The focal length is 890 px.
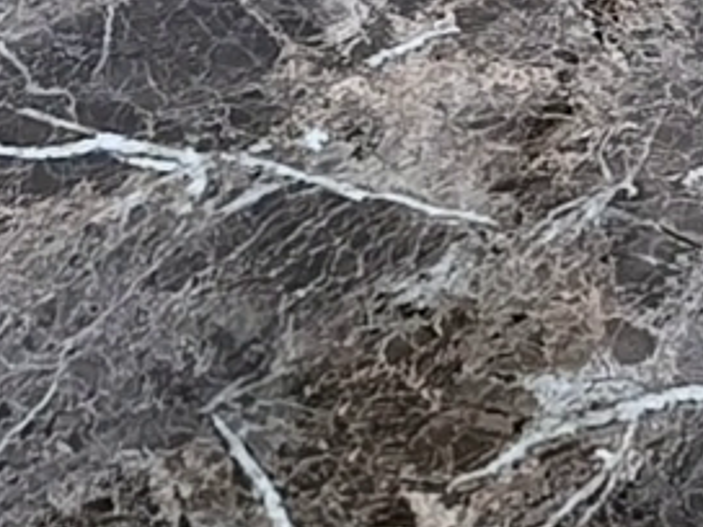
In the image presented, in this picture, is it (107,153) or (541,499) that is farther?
(107,153)

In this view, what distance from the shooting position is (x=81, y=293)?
0.792 feet

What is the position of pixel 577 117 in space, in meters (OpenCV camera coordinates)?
(0.080, -0.053, 0.307)

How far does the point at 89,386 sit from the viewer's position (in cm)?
22.7

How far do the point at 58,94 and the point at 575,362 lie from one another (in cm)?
18.5

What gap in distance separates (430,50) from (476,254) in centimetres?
8.8

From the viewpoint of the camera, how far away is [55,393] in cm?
22.4

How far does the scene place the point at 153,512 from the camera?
0.695 feet

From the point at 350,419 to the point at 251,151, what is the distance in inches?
3.69

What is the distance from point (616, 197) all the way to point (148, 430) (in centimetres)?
16.9

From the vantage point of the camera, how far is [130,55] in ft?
0.957

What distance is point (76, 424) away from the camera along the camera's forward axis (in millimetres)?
221

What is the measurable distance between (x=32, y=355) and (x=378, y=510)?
0.333 ft

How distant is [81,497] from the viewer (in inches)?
8.30

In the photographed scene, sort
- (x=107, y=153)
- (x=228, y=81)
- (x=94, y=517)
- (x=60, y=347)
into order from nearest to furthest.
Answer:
(x=94, y=517), (x=60, y=347), (x=107, y=153), (x=228, y=81)

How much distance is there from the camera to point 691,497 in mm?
234

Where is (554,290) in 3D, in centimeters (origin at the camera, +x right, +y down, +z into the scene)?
(6.2, 0.8, 26.5)

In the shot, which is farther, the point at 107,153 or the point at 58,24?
the point at 58,24

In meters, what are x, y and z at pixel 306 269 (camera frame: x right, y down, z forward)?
(-0.013, 0.002, 0.256)

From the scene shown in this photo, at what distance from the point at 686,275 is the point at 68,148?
0.202 meters

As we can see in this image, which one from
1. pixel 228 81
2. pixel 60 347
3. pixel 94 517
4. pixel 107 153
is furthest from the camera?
pixel 228 81

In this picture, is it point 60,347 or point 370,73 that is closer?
point 60,347

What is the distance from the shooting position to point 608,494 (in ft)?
0.759
